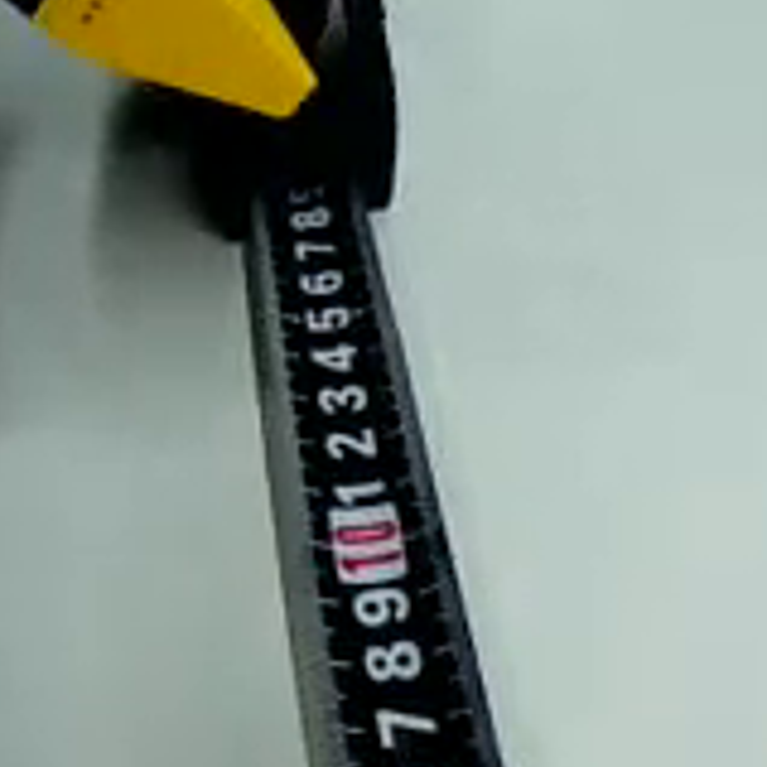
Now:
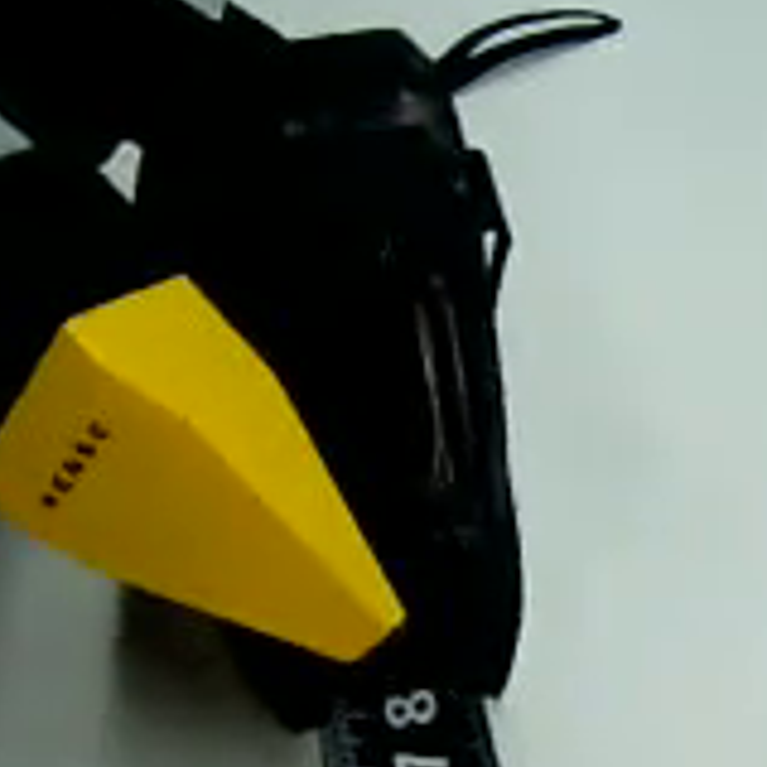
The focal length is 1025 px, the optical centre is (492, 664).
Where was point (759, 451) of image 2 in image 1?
[595, 70]
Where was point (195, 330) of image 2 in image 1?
out of view
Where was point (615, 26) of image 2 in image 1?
out of view
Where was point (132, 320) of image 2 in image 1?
out of view
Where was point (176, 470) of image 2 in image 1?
out of view
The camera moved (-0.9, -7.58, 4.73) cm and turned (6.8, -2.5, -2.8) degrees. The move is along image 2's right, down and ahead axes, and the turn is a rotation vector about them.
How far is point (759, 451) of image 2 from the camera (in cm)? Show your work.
Same point in image 1: (595, 70)
Lens distortion: too large to triangulate
Estimated depth ≈ 18.4 cm
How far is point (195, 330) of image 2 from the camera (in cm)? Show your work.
Same point in image 1: out of view, so can't triangulate
Estimated depth ≈ 10.2 cm
